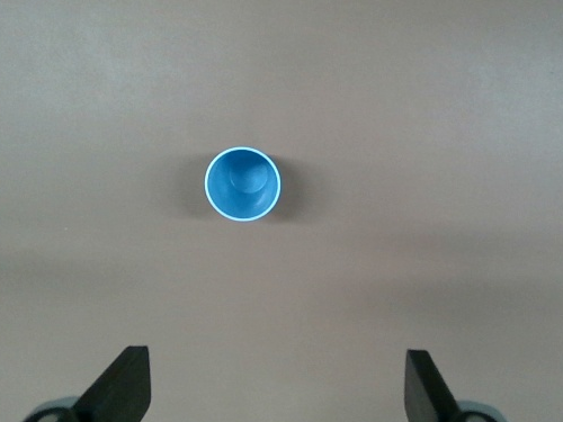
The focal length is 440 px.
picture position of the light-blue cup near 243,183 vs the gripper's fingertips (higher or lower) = higher
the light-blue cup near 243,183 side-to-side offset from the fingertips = left by 0.070 metres
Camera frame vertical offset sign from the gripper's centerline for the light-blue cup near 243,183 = up
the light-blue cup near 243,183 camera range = 0.557 metres
